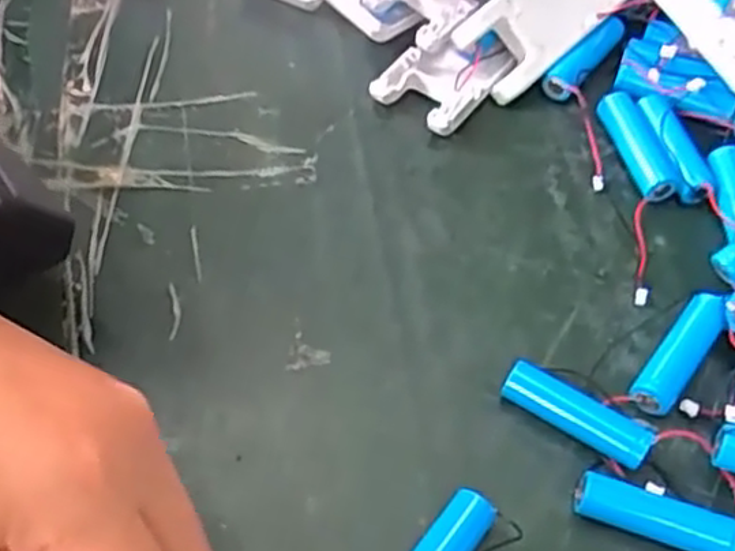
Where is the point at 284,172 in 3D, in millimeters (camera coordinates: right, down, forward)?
(-34, -43, 355)

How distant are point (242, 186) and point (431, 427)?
0.128 metres

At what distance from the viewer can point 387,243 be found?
0.341 m

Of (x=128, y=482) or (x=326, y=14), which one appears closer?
(x=128, y=482)

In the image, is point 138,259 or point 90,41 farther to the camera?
point 90,41

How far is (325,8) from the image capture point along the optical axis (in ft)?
1.343

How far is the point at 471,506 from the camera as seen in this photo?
0.883 feet

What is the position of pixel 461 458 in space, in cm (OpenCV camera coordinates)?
(3.2, 6.2, 29.3)

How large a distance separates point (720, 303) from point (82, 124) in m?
0.264

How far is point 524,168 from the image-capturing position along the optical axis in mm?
369

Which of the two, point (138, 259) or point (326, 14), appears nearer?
point (138, 259)

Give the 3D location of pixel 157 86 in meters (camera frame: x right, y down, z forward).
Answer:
(-0.093, -0.084, 0.376)

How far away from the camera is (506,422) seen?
0.303m

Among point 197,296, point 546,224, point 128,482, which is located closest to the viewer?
point 128,482

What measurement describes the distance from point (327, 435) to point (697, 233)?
169 mm

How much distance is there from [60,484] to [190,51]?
0.846ft

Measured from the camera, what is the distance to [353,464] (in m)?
0.292

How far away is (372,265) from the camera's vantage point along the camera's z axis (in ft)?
1.099

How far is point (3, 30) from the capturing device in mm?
386

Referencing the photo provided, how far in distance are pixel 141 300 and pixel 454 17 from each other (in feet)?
0.609

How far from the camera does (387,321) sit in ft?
1.050

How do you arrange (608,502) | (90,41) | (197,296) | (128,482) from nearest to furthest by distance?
1. (128,482)
2. (608,502)
3. (197,296)
4. (90,41)

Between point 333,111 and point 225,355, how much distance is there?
12.7cm
